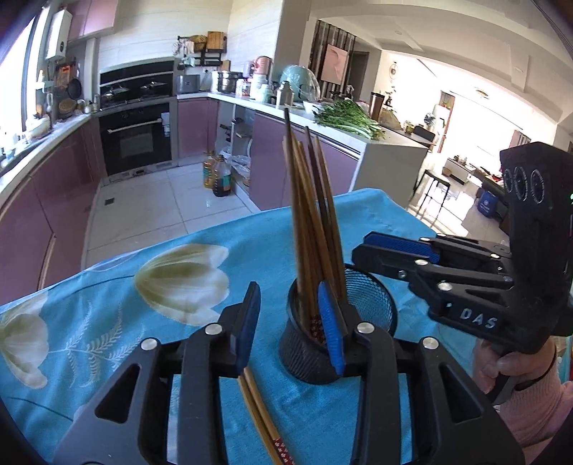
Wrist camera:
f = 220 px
Prompt: Determine whether the surface at (x=138, y=112) is positioned farther from the camera than the surface at (x=268, y=137). Reply YES or NO.
Response: YES

Prompt: How far back from the lens is the surface at (x=466, y=184)? Tell me briefly.
Response: 3.46 metres.

Prompt: What's the z-distance of the surface at (x=304, y=366) from the camera? Tell me briefly.
Response: Close to 0.17 metres.

